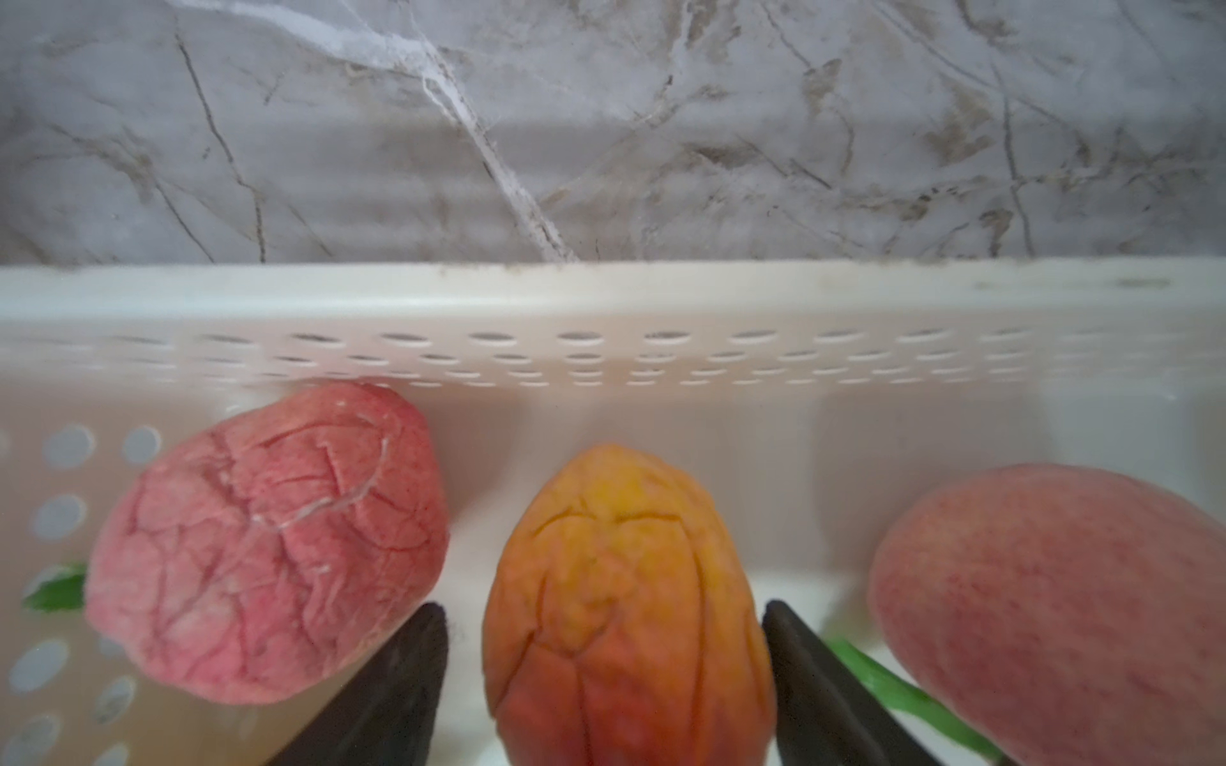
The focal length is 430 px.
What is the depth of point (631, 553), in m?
0.081
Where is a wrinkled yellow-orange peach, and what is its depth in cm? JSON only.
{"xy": [623, 642], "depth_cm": 7.3}
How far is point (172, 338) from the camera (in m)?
0.071
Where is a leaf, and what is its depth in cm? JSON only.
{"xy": [900, 695], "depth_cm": 10.8}
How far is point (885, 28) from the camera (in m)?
0.156
